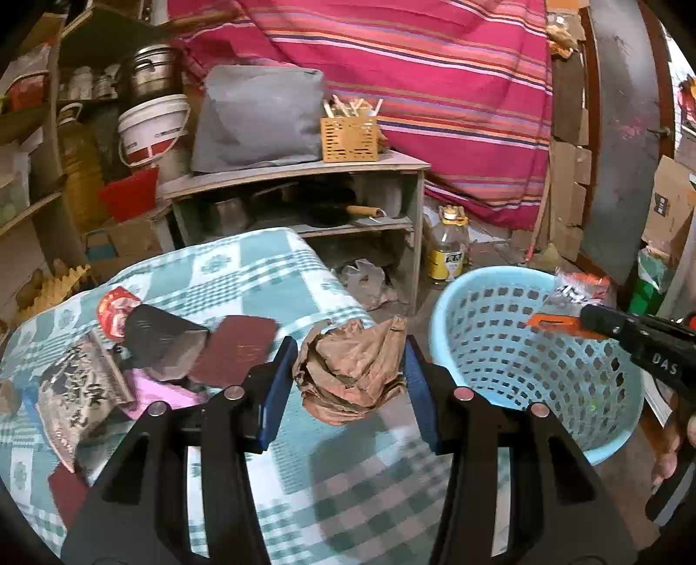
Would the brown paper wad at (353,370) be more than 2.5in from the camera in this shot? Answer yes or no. Yes.
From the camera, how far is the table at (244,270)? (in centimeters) About 35.2cm.
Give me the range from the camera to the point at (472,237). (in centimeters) About 138.2cm.
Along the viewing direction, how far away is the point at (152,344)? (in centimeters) About 17.6cm.
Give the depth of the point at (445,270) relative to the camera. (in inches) About 41.4in.
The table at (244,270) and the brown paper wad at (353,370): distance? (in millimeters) About 300mm.
